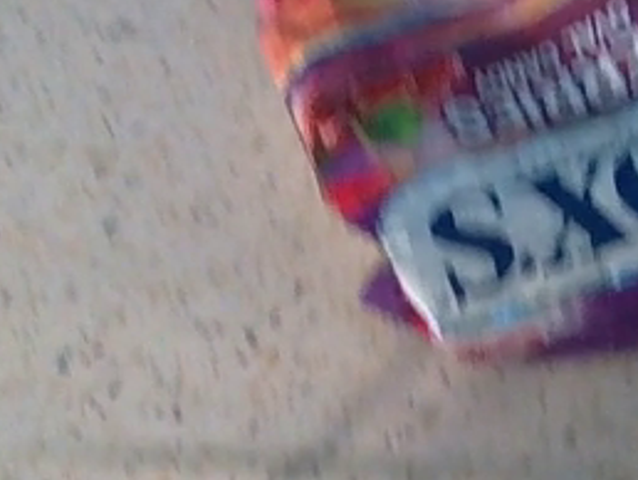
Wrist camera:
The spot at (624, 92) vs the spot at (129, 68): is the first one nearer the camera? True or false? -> true
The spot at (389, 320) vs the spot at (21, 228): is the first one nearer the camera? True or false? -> true
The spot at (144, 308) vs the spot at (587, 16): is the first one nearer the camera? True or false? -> false
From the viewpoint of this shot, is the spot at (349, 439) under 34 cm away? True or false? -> true
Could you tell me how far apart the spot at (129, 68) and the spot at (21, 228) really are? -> 5.3 cm
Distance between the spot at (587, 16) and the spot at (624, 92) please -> 2.0 cm
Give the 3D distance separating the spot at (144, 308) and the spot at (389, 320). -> 6.2 cm
